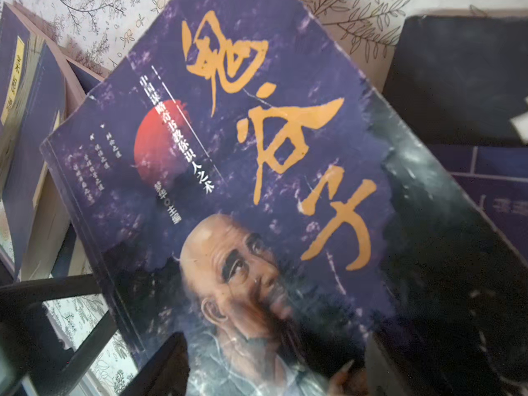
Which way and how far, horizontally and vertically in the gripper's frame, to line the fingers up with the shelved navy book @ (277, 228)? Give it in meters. 0.001 to the left; 0.030 up
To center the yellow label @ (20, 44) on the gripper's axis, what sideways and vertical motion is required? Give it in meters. 0.271 to the left; 0.087 up
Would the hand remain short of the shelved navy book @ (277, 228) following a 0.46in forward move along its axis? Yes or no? yes
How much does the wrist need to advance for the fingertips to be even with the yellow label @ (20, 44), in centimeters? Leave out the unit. 26.0
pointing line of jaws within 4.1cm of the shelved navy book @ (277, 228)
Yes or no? yes
